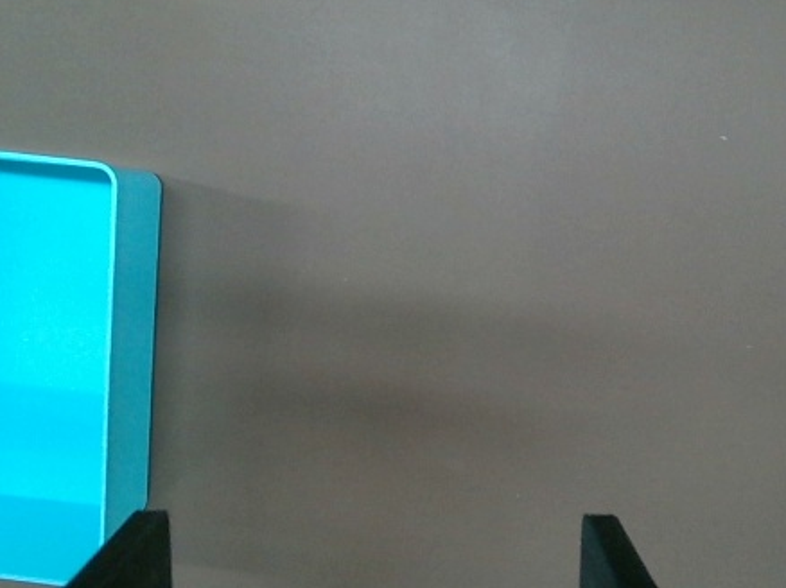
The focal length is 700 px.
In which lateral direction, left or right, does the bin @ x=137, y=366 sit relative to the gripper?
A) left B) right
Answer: A) left
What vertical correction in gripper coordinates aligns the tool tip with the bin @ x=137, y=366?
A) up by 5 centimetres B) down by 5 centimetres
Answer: B) down by 5 centimetres
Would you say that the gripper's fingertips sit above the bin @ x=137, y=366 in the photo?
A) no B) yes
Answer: A) no
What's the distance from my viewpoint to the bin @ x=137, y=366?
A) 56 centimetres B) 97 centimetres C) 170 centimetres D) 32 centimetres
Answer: A) 56 centimetres
